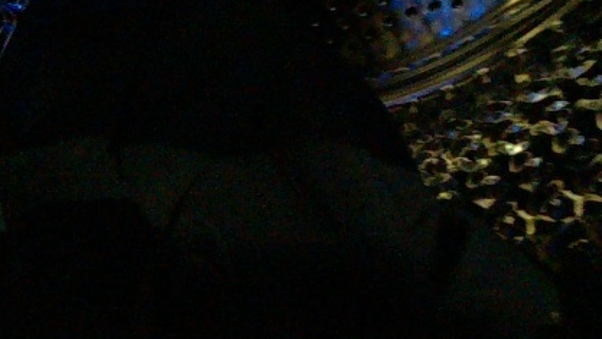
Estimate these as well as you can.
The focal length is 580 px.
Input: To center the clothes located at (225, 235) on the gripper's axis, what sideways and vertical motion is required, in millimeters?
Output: left by 25, down by 69
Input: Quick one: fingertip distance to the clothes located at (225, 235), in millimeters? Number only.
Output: 120
